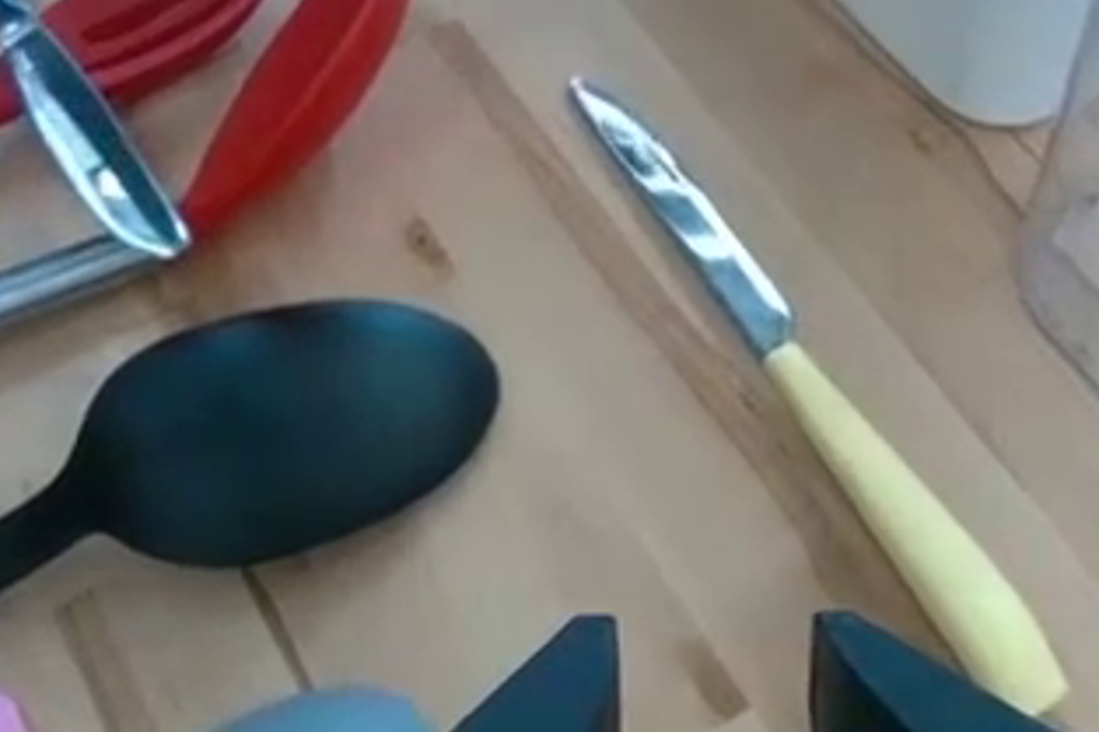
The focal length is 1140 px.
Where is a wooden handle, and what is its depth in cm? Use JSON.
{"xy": [971, 604], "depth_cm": 26.1}
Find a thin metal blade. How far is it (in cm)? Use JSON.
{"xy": [677, 201], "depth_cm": 31.7}
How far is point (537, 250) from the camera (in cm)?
31.4
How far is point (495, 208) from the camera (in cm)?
32.0
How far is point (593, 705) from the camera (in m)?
0.084
